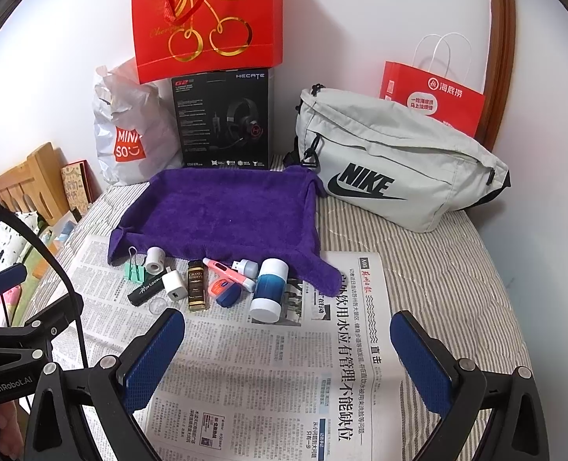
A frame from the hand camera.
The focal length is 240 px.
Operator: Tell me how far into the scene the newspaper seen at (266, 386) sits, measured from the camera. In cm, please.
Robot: 21
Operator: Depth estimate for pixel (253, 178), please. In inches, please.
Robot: 19
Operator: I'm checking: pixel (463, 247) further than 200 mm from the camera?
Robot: yes
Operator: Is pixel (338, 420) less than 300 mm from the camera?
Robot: yes
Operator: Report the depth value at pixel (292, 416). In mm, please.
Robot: 192
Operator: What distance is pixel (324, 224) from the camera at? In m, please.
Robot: 0.41
